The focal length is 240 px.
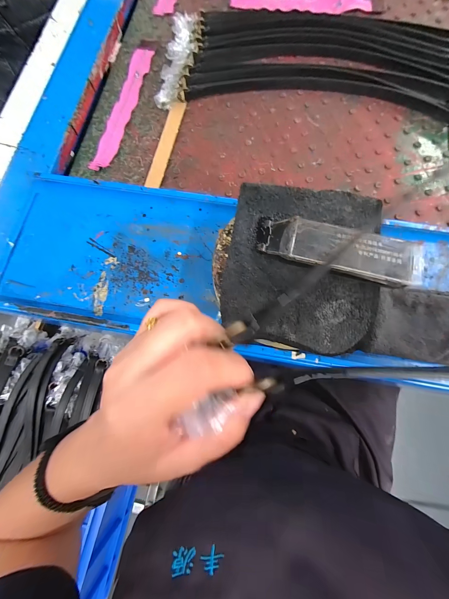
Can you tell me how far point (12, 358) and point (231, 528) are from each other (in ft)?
1.486

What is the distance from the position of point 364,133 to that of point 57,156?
1.618 feet

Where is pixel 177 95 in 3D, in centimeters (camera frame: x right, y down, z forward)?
(-7.8, -34.0, 40.2)

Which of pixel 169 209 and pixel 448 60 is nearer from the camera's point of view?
pixel 169 209

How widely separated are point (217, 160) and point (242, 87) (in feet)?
0.523

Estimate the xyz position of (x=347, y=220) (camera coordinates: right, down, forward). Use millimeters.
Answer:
(132, -85, 258)

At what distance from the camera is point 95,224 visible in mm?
337

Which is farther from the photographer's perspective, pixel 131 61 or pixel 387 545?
pixel 131 61

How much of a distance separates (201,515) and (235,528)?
0.102 feet

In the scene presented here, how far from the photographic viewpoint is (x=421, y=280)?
12.02 inches

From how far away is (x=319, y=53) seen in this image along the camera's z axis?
0.436 m

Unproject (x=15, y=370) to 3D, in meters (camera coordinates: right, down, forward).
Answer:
(-0.367, 0.124, 0.422)

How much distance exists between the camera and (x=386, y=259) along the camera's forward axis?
225mm

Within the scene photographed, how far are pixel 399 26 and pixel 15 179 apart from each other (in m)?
0.709

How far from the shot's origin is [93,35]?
446 mm

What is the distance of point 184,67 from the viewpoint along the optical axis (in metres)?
0.410

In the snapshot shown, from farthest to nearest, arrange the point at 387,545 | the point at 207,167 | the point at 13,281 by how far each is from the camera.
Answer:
the point at 207,167, the point at 13,281, the point at 387,545

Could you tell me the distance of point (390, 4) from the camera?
467 mm

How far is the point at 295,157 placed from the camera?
38.0 cm

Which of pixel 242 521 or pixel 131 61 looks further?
pixel 131 61

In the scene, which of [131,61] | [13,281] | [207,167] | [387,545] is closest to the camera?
[387,545]

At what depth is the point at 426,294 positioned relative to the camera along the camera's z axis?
0.277m

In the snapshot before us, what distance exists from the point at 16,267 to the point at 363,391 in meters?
0.644
